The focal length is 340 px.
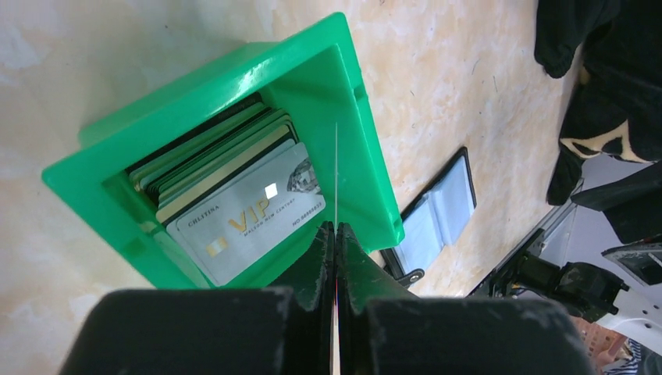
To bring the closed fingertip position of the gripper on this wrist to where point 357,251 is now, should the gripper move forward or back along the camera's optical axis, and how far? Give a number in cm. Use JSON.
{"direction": "back", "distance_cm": 4.2}

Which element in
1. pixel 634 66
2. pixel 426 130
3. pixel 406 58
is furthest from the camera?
pixel 634 66

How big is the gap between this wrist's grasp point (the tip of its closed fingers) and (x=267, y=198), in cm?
6.7

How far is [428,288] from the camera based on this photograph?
44.4 cm

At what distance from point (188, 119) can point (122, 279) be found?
0.425 ft

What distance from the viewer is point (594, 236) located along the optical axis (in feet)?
2.713

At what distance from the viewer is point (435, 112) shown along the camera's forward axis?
0.332m

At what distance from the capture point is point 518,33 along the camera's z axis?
0.389m

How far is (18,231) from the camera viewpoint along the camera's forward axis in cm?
15.4

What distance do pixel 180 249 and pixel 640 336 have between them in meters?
0.651

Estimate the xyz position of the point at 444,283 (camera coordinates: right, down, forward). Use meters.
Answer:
(0.151, 0.134, 0.471)

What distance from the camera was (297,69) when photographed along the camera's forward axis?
167mm

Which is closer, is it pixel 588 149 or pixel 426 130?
pixel 426 130

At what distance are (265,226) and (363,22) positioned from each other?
0.161 metres

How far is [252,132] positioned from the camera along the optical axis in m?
0.192

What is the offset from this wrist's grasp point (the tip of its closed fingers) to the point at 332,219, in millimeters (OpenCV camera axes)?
(-3, 6, 110)

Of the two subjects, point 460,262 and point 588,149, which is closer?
point 460,262

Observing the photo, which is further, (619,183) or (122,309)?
(619,183)

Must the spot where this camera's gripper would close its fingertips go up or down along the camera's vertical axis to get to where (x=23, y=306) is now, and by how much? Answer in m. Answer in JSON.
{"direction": "down", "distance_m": 0.039}

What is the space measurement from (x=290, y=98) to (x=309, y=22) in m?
0.062

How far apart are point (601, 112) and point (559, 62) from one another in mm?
160

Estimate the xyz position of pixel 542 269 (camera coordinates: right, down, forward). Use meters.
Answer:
(0.370, 0.148, 0.601)

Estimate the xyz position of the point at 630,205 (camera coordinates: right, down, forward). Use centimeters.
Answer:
(28.4, 1.8, 32.1)

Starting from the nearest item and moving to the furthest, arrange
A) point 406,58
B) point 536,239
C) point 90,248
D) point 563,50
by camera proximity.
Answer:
point 90,248 < point 406,58 < point 563,50 < point 536,239

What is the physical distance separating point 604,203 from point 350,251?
1.089 ft

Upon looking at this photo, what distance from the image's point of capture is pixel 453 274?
482 millimetres

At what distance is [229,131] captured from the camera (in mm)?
191
